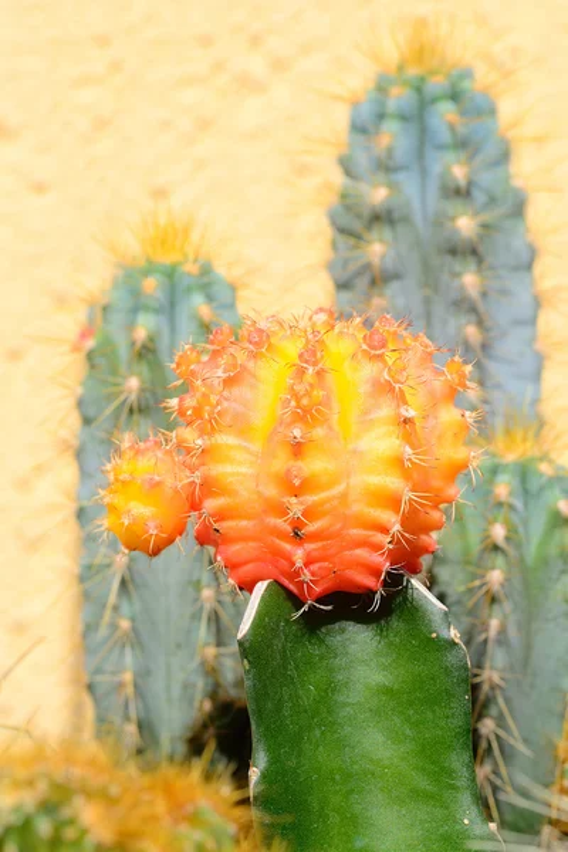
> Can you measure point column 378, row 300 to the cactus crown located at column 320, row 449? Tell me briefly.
Estimated: 122 millimetres.
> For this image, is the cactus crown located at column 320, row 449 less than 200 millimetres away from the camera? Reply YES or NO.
NO
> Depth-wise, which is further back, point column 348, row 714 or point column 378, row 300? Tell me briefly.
Point column 378, row 300 is farther.
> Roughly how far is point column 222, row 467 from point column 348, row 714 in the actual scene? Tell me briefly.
Somewhere around 44 millimetres.
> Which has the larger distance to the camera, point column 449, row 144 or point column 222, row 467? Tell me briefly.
Farther: point column 449, row 144
